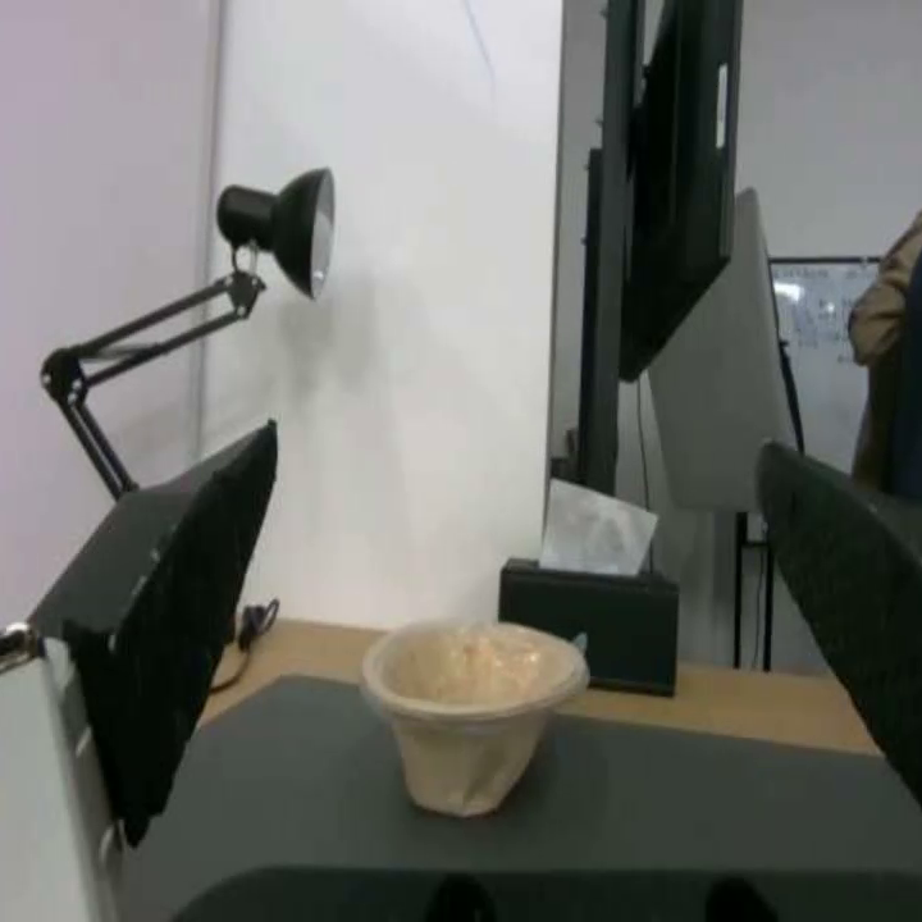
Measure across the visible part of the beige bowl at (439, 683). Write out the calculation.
True span ≈ 13.7 cm
Edge pixels: (378, 640), (533, 751)
Span in the image = √((533 − 378)² + (751 − 640)²) = 191 px
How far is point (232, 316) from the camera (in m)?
0.774
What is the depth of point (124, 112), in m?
0.962
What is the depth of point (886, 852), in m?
0.404
